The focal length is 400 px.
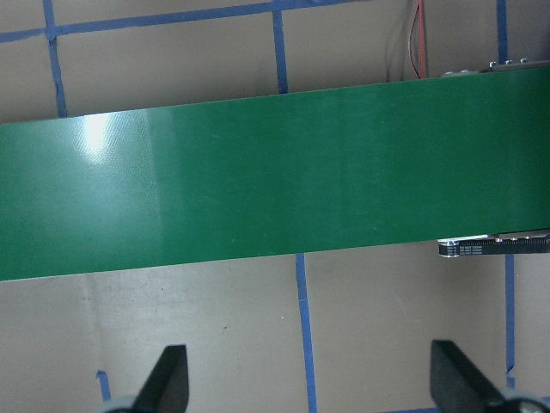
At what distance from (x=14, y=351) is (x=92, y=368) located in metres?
0.10

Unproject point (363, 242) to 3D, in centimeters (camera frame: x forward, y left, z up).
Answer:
(37.6, -8.2, -3.3)

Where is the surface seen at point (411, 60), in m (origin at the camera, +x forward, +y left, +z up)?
(0.422, -0.142, 0.154)

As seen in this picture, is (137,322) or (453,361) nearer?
(453,361)

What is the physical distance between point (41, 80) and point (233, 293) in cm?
31.4

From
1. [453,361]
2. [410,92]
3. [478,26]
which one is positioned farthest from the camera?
[478,26]

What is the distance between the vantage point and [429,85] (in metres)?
0.36

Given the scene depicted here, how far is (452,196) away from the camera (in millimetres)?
371

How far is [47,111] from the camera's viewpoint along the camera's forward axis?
1.421 ft

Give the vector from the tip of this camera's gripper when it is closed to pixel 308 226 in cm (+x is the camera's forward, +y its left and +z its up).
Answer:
(21.4, -1.8, 3.9)

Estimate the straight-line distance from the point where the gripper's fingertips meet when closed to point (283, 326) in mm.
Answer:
318

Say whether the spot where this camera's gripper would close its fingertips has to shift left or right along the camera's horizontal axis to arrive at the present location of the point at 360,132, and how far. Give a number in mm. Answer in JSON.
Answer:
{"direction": "right", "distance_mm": 64}

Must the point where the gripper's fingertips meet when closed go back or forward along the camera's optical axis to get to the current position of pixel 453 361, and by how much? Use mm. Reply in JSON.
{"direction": "back", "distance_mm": 34}

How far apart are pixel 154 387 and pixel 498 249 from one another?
14.72 inches

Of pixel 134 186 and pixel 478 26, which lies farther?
pixel 478 26

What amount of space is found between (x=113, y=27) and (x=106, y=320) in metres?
0.33

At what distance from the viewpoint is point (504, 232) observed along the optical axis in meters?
0.38

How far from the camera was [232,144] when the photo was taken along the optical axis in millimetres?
365

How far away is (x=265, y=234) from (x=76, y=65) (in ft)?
0.90

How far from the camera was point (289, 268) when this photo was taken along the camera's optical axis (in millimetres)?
457

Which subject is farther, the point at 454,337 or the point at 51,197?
the point at 454,337

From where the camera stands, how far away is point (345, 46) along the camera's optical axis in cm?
42.3

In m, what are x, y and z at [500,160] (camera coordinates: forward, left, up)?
(0.367, -0.206, 0.042)

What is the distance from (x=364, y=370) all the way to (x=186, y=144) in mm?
332

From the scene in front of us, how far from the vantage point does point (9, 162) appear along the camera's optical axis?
367mm

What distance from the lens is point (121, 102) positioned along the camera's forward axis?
43.2cm

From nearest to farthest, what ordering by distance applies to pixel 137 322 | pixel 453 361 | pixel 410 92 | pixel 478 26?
pixel 453 361, pixel 410 92, pixel 478 26, pixel 137 322
